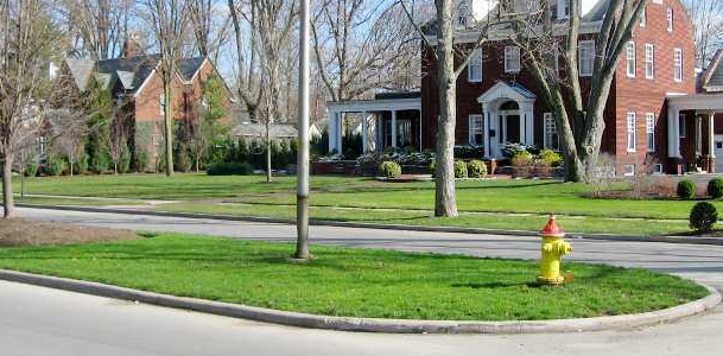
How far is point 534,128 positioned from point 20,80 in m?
30.2

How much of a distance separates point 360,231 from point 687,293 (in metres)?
10.5

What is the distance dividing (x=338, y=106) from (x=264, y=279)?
38.8 m

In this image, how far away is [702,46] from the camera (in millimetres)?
68473

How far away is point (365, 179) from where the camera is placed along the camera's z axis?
39928 millimetres

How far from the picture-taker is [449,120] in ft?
69.7

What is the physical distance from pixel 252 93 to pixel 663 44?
30.2 meters

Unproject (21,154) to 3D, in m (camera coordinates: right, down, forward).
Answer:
(-10.39, -0.71, 25.57)

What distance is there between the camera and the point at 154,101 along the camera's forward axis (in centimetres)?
5873

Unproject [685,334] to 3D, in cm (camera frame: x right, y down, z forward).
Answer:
(334, 161, 861)

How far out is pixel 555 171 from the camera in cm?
3775

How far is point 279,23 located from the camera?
4952 centimetres

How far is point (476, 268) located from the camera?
40.3ft

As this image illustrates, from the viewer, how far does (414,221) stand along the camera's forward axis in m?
21.3

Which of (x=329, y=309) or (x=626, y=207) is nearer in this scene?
(x=329, y=309)

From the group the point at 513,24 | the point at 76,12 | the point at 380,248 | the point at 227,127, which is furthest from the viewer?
the point at 227,127

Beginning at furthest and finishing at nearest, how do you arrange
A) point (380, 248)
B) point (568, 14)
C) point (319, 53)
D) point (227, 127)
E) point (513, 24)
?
point (227, 127) → point (319, 53) → point (568, 14) → point (513, 24) → point (380, 248)

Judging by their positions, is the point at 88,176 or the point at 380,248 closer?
the point at 380,248

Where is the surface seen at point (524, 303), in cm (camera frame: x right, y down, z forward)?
(188, 144, 965)

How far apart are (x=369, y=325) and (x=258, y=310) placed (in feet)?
4.69

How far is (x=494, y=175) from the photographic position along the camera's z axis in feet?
131

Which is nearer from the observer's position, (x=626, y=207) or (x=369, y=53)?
(x=626, y=207)

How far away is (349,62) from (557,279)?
154 ft
